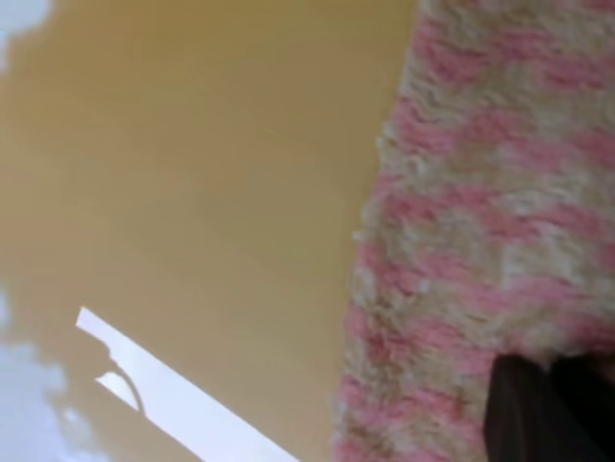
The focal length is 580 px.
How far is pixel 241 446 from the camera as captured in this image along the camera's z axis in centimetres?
16.4

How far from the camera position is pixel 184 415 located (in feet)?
0.554

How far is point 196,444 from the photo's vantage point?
0.170m
